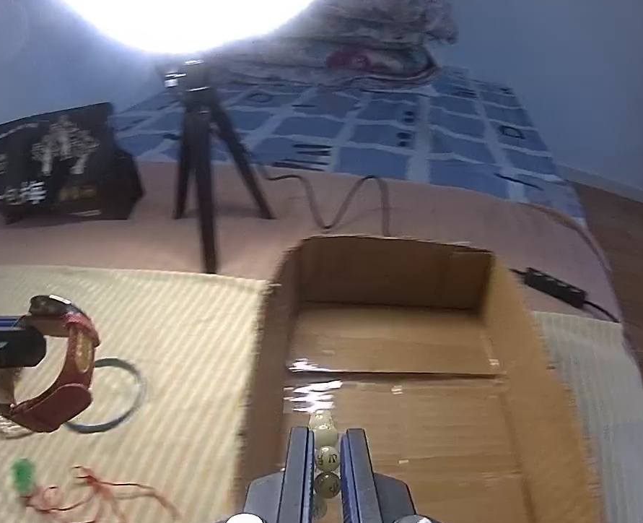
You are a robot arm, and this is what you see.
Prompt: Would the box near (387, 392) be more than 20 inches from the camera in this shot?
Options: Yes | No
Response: No

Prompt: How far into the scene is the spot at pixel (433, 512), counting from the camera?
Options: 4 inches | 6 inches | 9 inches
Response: 9 inches

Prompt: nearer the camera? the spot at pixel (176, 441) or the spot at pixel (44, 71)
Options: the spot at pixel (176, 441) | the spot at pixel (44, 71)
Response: the spot at pixel (176, 441)

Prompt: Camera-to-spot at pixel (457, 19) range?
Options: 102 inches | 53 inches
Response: 53 inches

